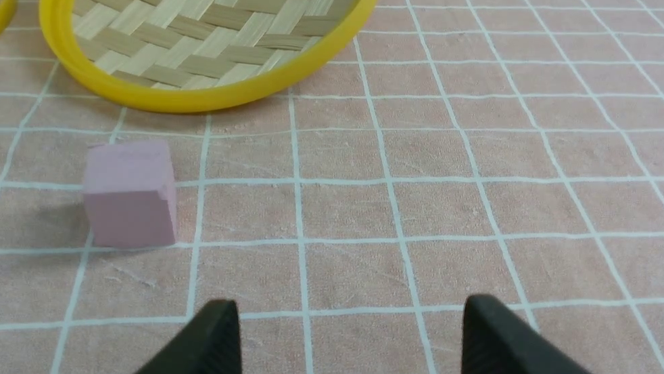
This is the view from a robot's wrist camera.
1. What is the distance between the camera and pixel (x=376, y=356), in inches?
10 in.
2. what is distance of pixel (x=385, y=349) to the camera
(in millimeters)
244 mm.
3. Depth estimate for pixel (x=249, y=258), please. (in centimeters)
27 cm.
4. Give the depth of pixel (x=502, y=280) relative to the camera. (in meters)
0.27 m.
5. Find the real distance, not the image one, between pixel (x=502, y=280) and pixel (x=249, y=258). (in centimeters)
11 cm.
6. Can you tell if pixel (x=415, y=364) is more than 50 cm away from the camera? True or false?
False.
